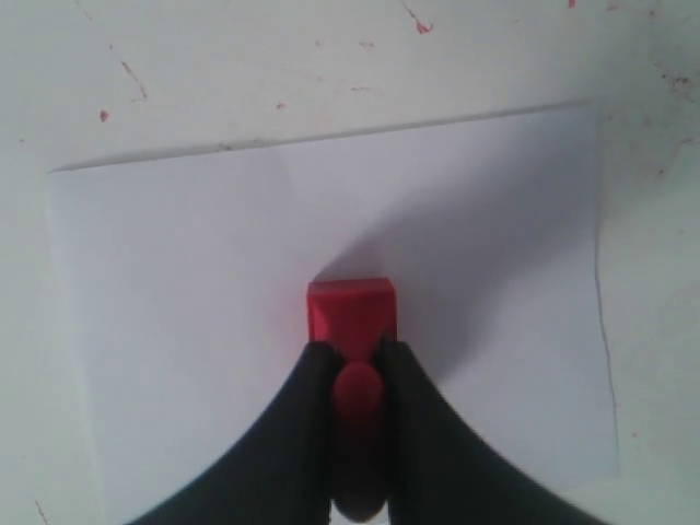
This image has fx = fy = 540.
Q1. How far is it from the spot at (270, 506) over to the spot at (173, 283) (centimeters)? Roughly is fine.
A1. 9 cm

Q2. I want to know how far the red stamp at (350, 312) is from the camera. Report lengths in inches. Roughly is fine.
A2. 5 in

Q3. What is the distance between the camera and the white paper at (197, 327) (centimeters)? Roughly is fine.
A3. 14 cm

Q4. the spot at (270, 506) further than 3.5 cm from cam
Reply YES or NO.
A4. YES

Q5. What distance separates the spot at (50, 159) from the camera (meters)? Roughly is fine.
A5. 0.14 m

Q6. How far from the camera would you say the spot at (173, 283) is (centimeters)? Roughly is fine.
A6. 14 cm

